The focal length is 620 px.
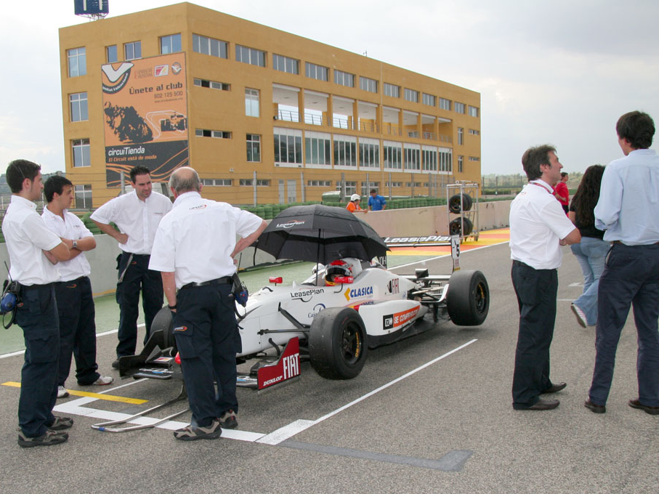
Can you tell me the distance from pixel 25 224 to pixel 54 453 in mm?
1640

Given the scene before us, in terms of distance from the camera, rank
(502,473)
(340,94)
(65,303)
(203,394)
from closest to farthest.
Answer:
(502,473), (203,394), (65,303), (340,94)

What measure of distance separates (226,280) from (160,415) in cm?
133

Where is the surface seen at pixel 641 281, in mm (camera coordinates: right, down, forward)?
(2253, 249, 4409)

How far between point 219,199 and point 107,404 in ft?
83.2

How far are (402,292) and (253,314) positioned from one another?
2429mm

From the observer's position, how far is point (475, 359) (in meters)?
6.29

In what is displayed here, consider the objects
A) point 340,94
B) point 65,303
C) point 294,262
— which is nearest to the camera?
point 65,303

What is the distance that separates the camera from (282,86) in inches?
1957

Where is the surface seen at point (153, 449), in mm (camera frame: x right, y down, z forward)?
(-1212, 1396, 4289)

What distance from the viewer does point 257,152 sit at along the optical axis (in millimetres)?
47350

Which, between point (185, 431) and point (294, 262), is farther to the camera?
point (294, 262)

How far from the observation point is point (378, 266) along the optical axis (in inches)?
287

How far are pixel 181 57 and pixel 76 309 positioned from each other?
3887 cm

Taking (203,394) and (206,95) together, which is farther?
(206,95)

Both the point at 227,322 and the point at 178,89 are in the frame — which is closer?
the point at 227,322

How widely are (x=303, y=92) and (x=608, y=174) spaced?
159 feet

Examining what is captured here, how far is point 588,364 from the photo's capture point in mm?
5888

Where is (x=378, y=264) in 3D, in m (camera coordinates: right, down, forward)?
(0.58, 0.21, 7.31)

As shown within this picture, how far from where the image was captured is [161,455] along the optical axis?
4.17 meters

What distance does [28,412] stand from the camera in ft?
14.6

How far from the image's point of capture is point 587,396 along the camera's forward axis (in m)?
4.97

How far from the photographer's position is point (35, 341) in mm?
4552
